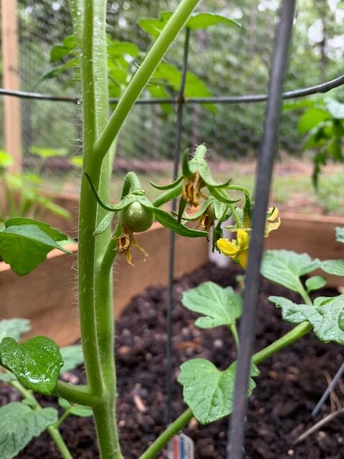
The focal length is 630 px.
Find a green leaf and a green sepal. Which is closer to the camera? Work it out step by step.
Green leaf: at (209, 389), depth ≈ 23.1 cm
Green sepal: at (175, 224), depth ≈ 20.8 cm
Depths: 20.8 < 23.1
Closer to the camera: green sepal
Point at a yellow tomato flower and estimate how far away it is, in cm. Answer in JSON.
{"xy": [236, 247], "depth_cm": 22.3}
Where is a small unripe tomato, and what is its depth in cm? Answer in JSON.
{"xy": [135, 217], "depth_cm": 20.6}
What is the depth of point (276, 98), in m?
0.164
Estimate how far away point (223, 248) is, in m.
0.222
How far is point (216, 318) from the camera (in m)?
0.270
